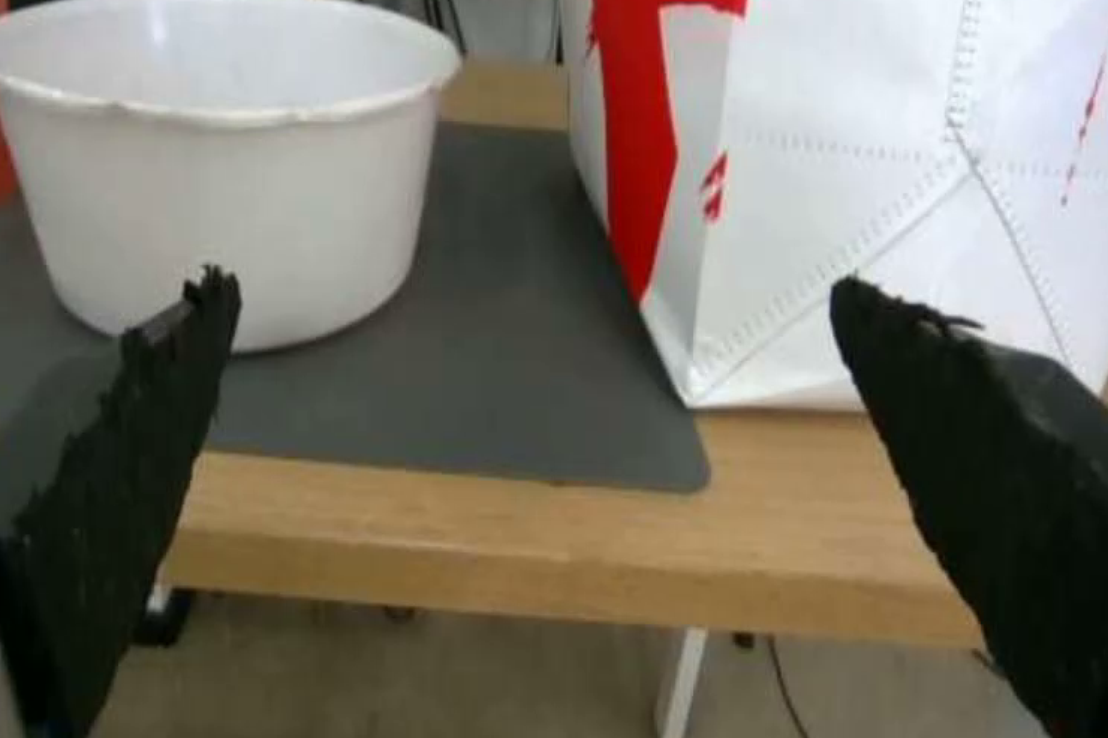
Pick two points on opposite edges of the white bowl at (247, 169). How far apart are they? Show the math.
Physical size ≈ 17.9 cm
Opposite edges: (8, 138), (423, 192)
Size in pixels = sqrt((423 - 8)^2 + (192 - 138)^2) = 418 px
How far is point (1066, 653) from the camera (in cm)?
8.0
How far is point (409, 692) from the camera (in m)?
1.19
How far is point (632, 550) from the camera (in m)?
0.26
